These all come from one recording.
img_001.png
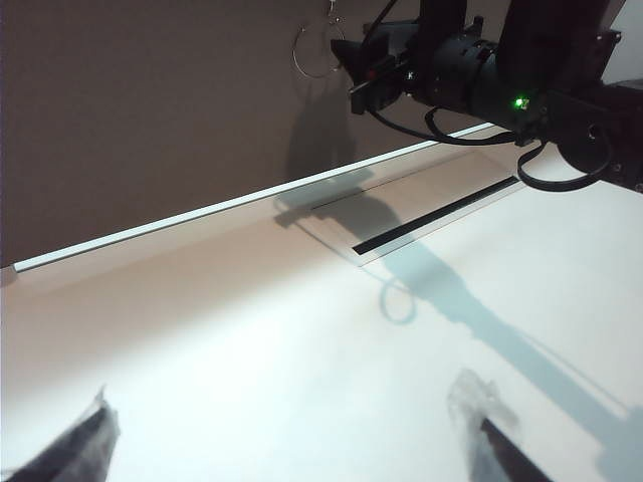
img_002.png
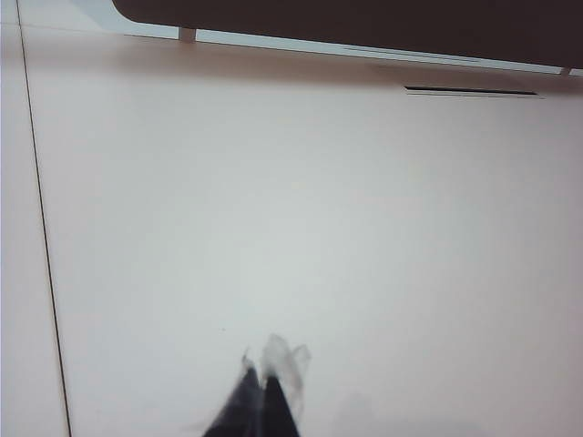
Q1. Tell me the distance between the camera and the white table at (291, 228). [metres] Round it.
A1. Roughly 0.33 m

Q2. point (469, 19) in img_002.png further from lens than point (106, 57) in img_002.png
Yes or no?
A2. Yes

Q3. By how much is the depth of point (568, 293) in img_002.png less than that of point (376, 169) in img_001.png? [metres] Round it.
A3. 0.33 m

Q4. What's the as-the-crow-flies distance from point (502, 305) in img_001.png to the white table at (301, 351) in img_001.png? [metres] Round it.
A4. Roughly 0.24 m

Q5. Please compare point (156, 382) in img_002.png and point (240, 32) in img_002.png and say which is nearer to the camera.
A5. Point (156, 382) in img_002.png

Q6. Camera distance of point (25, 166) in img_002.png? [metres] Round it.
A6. Roughly 0.31 m

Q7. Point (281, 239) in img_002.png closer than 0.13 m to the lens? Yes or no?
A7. No

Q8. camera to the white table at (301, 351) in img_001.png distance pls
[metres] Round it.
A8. Roughly 0.42 m

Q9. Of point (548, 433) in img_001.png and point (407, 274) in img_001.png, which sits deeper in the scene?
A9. Point (407, 274) in img_001.png

